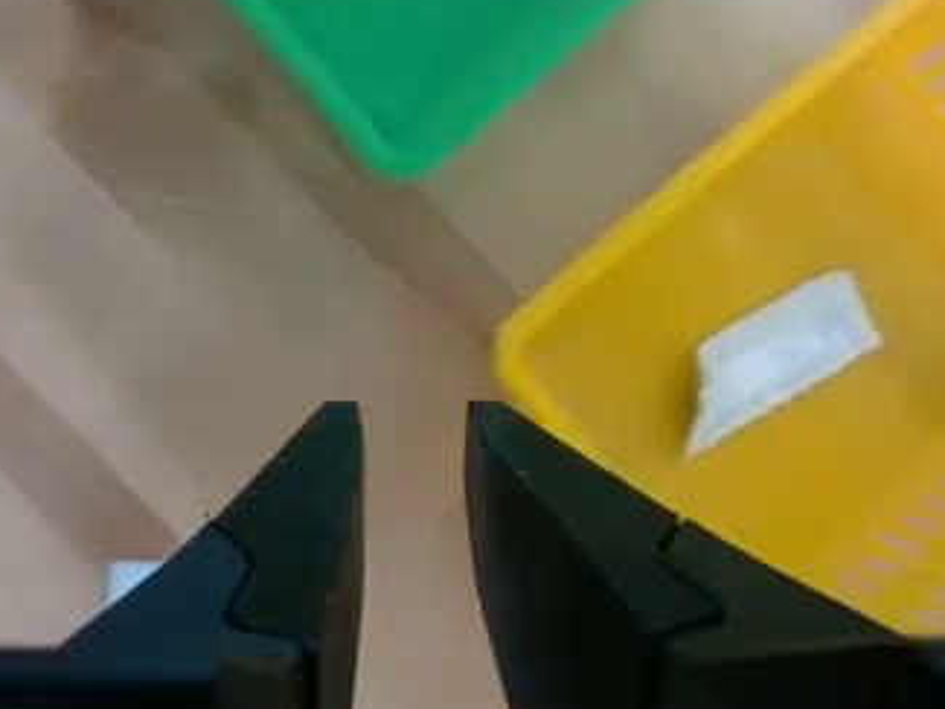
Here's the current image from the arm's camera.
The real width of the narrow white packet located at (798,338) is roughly 2.3 centimetres.
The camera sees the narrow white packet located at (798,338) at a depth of 23.3 centimetres.
